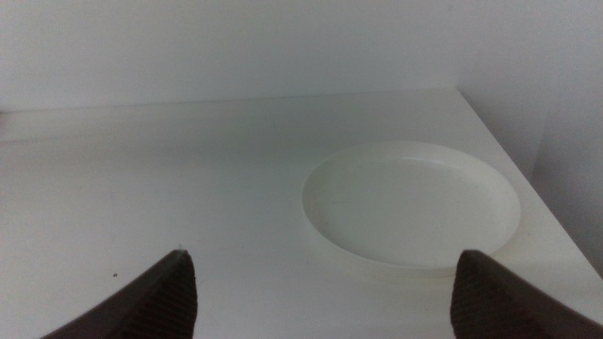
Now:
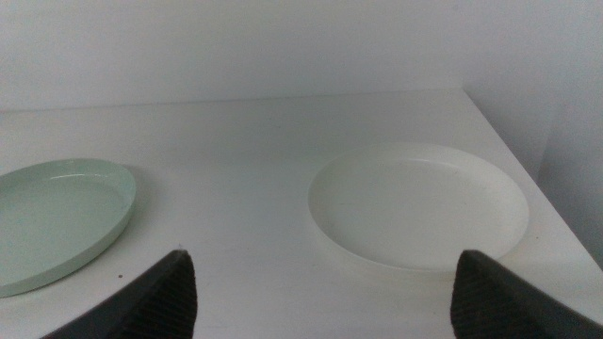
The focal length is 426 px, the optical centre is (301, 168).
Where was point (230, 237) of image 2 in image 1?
[225, 236]
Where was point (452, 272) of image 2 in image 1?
[448, 270]
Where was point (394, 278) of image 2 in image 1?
[388, 275]
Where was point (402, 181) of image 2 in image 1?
[396, 179]
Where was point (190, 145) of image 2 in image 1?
[185, 145]
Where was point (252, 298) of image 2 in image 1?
[246, 296]
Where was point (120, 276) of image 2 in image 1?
[115, 275]
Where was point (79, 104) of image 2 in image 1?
[74, 104]
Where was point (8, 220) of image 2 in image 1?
[2, 220]
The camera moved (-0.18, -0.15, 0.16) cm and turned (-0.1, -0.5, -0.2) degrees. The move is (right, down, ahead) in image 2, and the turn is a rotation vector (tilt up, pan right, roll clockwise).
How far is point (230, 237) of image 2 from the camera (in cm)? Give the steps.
In image 1: (225, 236)
Lens distortion: small
With the camera's turn undone = (225, 236) rotated by (0.1, 0.5, 0.2) degrees = (229, 235)
Shift in y = 235 − 237 = -2 px, too small to triangulate
Estimated depth ≈ 36.7 cm
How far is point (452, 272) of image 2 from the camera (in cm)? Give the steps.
In image 1: (448, 270)
Lens distortion: small
With the camera's turn undone = (448, 270) rotated by (0.1, 0.5, 0.2) degrees = (452, 270)
Shift in y = 270 − 272 = -2 px, too small to triangulate
Estimated depth ≈ 29.7 cm
